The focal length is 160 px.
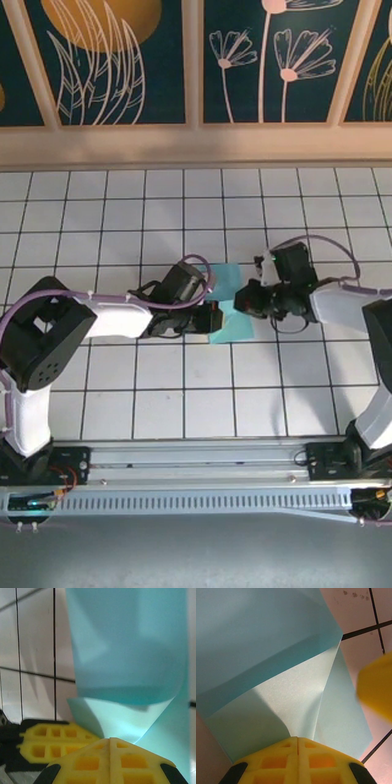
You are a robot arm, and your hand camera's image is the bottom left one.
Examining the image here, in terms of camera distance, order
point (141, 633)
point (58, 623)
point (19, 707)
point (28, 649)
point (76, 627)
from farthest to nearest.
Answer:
point (19, 707), point (28, 649), point (58, 623), point (76, 627), point (141, 633)

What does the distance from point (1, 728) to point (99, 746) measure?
0.298 feet

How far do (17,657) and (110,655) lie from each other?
0.18 m

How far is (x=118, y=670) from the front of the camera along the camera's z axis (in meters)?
0.12

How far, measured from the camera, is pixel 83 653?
147 millimetres

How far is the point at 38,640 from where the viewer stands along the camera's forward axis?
0.664ft

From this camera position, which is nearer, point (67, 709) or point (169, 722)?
point (169, 722)

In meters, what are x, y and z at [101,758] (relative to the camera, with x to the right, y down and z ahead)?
(0.002, 0.031, 0.068)

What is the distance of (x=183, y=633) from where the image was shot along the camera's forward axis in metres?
0.09

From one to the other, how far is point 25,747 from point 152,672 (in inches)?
3.91

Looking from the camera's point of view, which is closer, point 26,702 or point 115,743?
point 115,743

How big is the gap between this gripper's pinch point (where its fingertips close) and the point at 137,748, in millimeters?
22

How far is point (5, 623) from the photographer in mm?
277

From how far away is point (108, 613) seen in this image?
122 millimetres

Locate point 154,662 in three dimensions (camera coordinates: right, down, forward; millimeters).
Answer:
(35, -15, 100)

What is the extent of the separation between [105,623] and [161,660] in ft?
0.18

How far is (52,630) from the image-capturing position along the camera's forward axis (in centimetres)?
17.7

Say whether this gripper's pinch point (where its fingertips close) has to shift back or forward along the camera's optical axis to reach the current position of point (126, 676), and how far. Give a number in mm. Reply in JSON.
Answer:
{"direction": "forward", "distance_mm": 23}

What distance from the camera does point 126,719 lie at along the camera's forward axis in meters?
0.12

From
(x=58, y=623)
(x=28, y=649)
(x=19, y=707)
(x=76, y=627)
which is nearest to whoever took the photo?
(x=76, y=627)

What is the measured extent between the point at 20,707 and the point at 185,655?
0.25 metres

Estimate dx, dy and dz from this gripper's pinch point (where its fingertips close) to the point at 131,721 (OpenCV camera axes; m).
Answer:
(0.017, -0.010, 0.023)

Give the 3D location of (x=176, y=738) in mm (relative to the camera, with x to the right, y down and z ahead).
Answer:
(47, 32, 95)

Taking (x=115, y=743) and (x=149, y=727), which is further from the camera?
(x=149, y=727)

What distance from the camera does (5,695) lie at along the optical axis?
313mm

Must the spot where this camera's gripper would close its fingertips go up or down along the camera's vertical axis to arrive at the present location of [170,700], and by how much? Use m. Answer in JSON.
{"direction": "up", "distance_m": 0.026}

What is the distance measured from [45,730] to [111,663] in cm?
7.7
